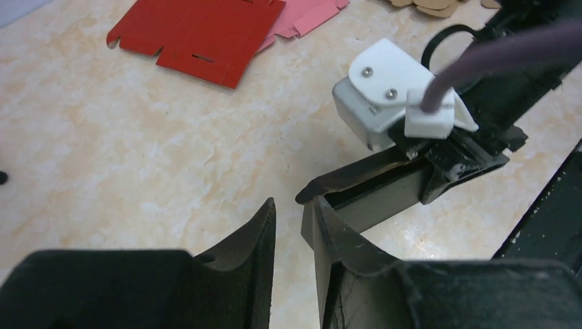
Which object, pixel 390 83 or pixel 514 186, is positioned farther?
pixel 514 186

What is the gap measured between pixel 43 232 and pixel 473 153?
43.0cm

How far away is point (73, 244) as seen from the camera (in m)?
0.326

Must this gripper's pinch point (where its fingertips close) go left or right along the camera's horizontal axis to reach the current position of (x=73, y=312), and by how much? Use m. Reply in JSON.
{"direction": "left", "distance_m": 0.022}

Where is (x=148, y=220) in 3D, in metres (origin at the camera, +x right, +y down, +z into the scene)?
(-0.168, 0.064, 0.336)

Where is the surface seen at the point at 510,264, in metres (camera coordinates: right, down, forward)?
(0.025, 0.011, 0.033)

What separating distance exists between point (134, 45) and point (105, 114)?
0.110m

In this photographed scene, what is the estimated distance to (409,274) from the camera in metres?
0.036

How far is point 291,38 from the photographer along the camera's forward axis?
0.431 meters

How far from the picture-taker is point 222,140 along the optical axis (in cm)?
37.2

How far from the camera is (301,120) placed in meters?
0.381

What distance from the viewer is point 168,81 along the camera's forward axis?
0.406 metres

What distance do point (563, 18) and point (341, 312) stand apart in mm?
188

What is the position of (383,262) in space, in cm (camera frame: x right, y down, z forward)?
(2.2, 2.5, 7.5)

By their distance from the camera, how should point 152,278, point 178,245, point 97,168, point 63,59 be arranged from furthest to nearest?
1. point 63,59
2. point 97,168
3. point 178,245
4. point 152,278

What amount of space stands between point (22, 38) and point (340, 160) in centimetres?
50.5

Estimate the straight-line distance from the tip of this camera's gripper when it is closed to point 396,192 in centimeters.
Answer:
11.7

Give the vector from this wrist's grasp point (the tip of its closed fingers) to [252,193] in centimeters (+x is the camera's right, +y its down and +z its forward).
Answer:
(-5.0, 1.5, 19.7)

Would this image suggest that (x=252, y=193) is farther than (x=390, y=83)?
Yes

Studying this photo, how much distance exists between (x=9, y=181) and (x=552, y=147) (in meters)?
0.666

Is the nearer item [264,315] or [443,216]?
[264,315]

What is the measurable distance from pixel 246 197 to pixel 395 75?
236 millimetres

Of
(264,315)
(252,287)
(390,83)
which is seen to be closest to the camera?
(252,287)

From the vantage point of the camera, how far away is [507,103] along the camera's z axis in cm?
18.1

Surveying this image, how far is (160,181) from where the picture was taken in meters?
0.353

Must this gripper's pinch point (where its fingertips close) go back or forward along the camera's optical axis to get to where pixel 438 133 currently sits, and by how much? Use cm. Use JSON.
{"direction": "back", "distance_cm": 2.1}

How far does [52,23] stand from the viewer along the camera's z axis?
451 mm
